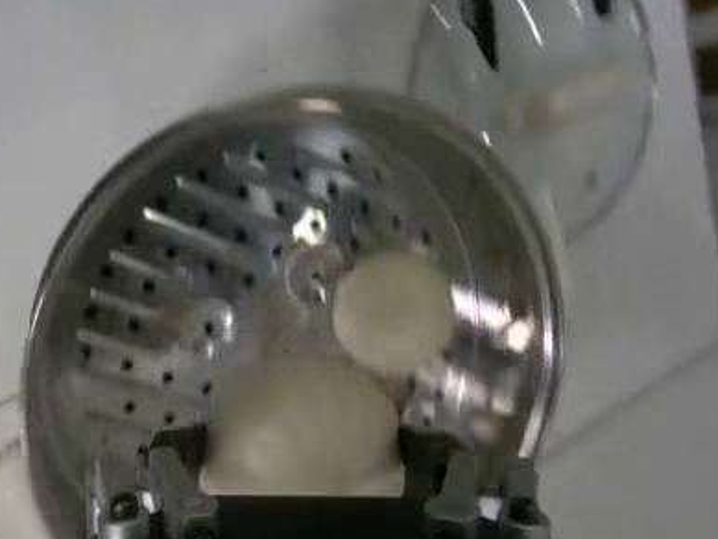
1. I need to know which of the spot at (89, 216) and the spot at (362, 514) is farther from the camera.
spot at (89, 216)
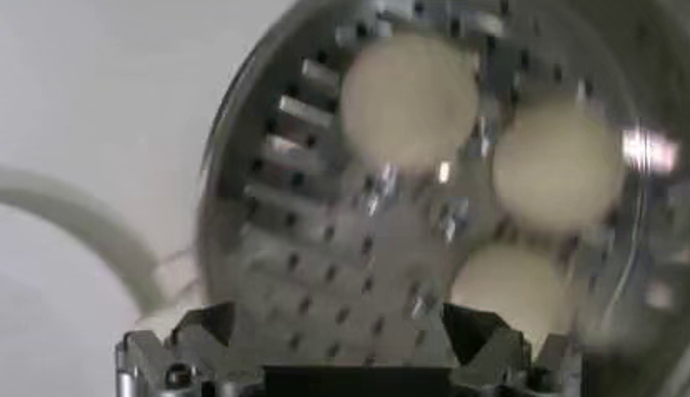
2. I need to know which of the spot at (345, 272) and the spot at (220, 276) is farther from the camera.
spot at (345, 272)
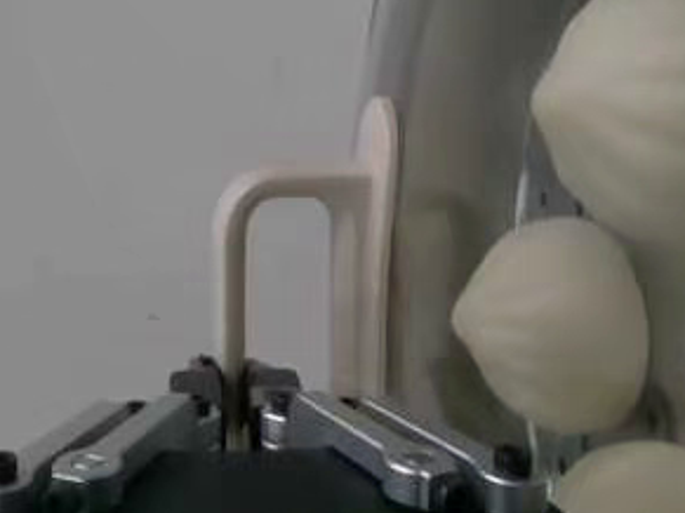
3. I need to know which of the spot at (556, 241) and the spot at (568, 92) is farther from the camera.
spot at (556, 241)
